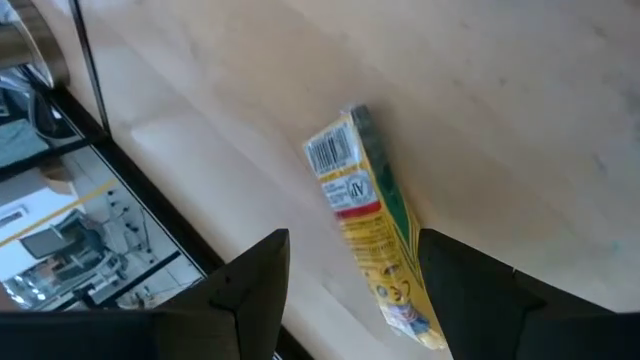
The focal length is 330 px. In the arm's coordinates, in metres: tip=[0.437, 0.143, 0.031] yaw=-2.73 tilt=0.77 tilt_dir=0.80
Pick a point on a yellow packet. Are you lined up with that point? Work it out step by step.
Yellow packet: at (345, 150)
Spot straight below the gripper: (381, 214)
Error right in the picture: about -0.017 m
Error up in the picture: about 0.021 m
Picture right, in the arm's axes = (cos(yaw), sin(yaw)) = (cos(-2.73), sin(-2.73)) = (-0.916, -0.400)
Picture up, in the arm's axes = (-sin(yaw), cos(yaw)) = (0.400, -0.916)
Move = error right * picture right + error up * picture up = -0.017 * (-0.916, -0.400) + 0.021 * (0.400, -0.916) = (0.024, -0.012) m
Goal = tip + move = (0.437, 0.143) + (0.024, -0.012) = (0.461, 0.131) m
Distance to move = sqrt(0.024^2 + (-0.012)^2) = 0.027 m
Lined up (within 0.02 m)? 0.027 >= 0.02, so no
